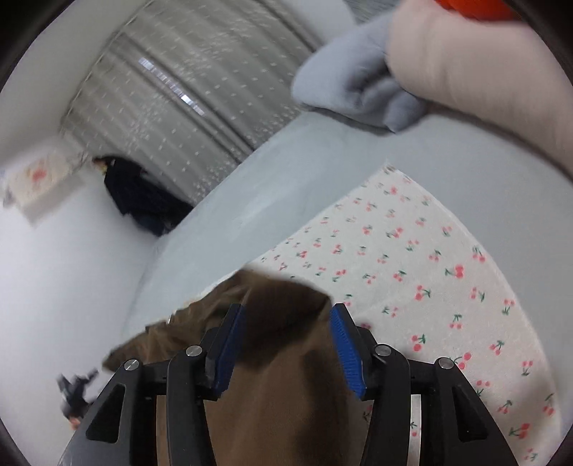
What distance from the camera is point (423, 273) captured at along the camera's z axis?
0.173 meters

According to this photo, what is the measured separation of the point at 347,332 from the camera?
0.305 ft

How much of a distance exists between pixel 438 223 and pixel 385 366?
186 mm

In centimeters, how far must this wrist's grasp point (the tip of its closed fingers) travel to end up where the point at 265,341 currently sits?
9.0

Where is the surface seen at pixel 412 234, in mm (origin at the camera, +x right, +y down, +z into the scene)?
(136, -16, 206)

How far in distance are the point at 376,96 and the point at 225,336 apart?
0.451m

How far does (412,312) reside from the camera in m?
0.162

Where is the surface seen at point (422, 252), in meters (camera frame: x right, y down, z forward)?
(0.136, 0.003, 0.186)

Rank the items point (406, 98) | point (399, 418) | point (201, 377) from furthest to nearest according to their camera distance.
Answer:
1. point (406, 98)
2. point (201, 377)
3. point (399, 418)

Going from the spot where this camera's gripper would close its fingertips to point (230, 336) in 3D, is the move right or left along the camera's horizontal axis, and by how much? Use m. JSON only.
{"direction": "left", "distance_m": 0.025}

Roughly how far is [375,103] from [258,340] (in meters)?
0.440

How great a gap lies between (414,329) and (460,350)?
46mm

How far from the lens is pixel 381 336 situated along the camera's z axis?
168 mm

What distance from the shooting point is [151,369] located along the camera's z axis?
68 mm

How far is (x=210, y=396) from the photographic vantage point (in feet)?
0.211

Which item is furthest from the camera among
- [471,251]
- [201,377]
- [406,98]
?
[406,98]

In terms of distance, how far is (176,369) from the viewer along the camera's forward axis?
65 mm

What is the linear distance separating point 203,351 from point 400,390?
0.075 m

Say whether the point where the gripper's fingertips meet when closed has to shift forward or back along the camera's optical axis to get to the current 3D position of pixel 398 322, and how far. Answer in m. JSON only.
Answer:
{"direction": "forward", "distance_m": 0.036}

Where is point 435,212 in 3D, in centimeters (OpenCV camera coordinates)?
(16.5, -4.1, 19.7)

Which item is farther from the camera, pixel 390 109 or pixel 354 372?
pixel 390 109

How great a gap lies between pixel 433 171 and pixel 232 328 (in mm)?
293

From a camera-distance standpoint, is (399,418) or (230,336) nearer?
(399,418)

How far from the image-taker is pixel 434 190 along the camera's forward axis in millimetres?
212

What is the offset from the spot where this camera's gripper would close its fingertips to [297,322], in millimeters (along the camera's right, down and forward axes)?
(11, 36, 79)

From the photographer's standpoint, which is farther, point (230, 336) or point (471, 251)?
point (471, 251)

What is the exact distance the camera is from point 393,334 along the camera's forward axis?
6.37 inches
